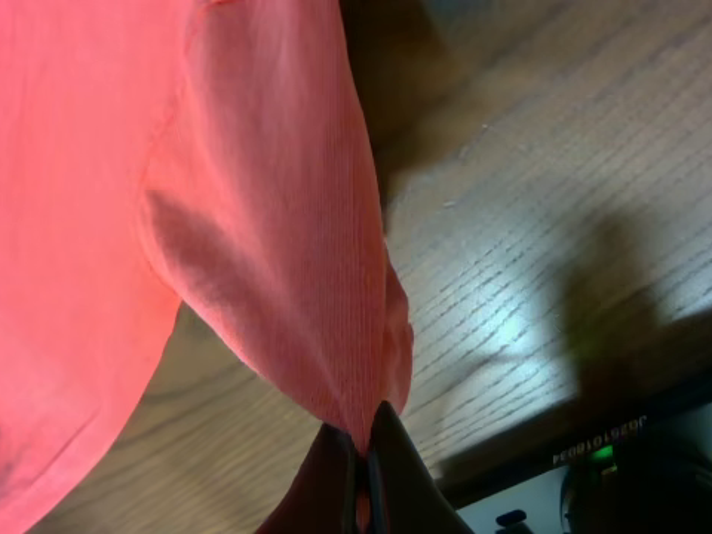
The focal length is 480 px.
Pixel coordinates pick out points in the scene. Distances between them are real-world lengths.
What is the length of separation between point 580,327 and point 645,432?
0.05 metres

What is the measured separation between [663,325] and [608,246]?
41mm

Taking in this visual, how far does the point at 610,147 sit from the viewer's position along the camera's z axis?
0.18 m

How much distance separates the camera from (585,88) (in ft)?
0.60

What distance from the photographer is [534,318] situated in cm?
21.8

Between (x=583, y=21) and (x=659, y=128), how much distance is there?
49 mm

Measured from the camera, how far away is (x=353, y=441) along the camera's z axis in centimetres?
7.6

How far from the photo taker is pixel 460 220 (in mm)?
216

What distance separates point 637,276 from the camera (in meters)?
0.20

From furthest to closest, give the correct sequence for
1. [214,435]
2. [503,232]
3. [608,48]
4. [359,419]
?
[214,435], [503,232], [608,48], [359,419]

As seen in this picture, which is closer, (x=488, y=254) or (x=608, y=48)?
(x=608, y=48)

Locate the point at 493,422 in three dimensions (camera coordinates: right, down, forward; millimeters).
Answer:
(70, 79, 243)

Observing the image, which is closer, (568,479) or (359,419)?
(359,419)

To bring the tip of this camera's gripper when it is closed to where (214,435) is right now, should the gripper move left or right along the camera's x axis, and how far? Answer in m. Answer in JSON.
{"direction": "left", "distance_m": 0.096}

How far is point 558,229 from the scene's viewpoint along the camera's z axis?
20.2 centimetres

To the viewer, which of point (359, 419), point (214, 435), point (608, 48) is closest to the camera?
point (359, 419)

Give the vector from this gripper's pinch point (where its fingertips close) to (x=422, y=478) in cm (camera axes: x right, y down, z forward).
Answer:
(0.8, -0.6, -3.1)

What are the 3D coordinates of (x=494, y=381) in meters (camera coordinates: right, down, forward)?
(0.068, 0.056, 0.236)

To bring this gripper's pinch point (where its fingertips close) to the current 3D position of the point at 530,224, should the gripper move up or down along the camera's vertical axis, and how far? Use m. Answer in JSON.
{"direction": "up", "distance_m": 0.053}

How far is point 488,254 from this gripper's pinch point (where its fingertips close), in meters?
0.14

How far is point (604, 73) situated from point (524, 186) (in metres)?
0.05

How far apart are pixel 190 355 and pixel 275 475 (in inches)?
3.80

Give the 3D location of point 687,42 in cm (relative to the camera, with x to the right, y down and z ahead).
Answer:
(11.6, -7.9, 16.6)

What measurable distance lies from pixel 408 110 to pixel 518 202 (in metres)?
0.06

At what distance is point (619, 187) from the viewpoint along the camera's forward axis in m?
0.19

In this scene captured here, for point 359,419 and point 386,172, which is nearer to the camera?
point 359,419

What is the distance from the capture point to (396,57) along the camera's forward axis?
203mm
